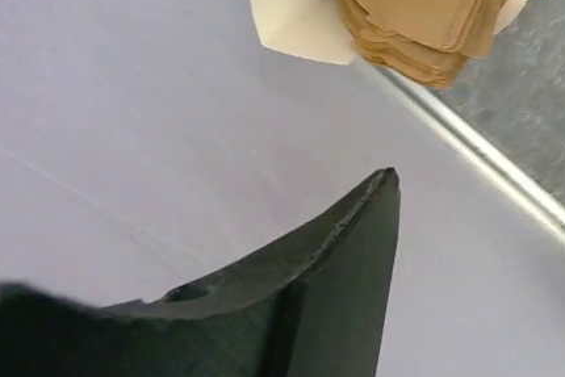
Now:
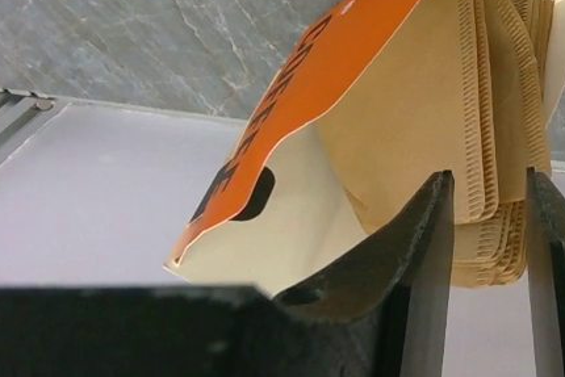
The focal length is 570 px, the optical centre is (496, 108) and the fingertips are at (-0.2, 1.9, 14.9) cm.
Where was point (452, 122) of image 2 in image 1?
[452, 3]
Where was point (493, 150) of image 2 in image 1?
[468, 28]
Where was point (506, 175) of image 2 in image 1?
[468, 42]
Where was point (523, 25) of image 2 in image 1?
out of view
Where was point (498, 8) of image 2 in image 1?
out of view
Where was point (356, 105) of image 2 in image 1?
out of view
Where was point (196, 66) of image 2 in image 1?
out of view
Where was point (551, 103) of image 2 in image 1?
[488, 34]
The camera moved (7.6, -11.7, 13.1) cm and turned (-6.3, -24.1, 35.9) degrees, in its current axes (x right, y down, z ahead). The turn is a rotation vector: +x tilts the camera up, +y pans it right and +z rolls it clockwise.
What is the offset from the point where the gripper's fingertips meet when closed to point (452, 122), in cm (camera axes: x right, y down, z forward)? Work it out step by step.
In image 1: (452, 3)
Lens distortion: small
Corrected for the turn = (452, 3) rotated by (6.3, 24.1, -35.9) degrees = (606, -92)
Parallax in y = -92 - 122 = -214 px
Pixels from centre = -92 - 108 = -200 px
Depth = (focal length · move down - pixels from centre · move ahead) / parallax = (570 · (-11.7) - (-200) · 13.1) / (-214) = (-6669 - (-2620)) / (-214) = -4049 / (-214) = 18.9 cm
Right of the camera = (x - centre x) · depth / focal length = (452 - 496) · 18.9 / 570 = -1.5 cm
Down from the camera = (y - centre y) · depth / focal length = (122 - 108) · 18.9 / 570 = 0.5 cm
Offset = (right, down, depth) - fingertips = (-1.5, 0.5, 18.9) - (-0.2, 1.9, 14.9) = (-1.3, -1.4, 4.0) cm
Between the fingers? no
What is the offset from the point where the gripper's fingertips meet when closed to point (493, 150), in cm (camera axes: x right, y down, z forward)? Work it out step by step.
In image 1: (468, 28)
Lens distortion: small
Corrected for the turn = (468, 28) rotated by (6.3, 24.1, -35.9) degrees = (636, -82)
Parallax in y = -82 - 150 = -232 px
Pixels from centre = -82 - 108 = -190 px
Depth = (focal length · move down - pixels from centre · move ahead) / parallax = (570 · (-11.7) - (-190) · 13.1) / (-232) = (-6669 - (-2489)) / (-232) = -4180 / (-232) = 18.0 cm
Right of the camera = (x - centre x) · depth / focal length = (493 - 496) · 18.0 / 570 = -0.1 cm
Down from the camera = (y - centre y) · depth / focal length = (150 - 108) · 18.0 / 570 = 1.3 cm
Offset = (right, down, depth) - fingertips = (-0.1, 1.3, 18.0) - (-0.2, 1.9, 14.9) = (0.1, -0.6, 3.1) cm
Between the fingers? no
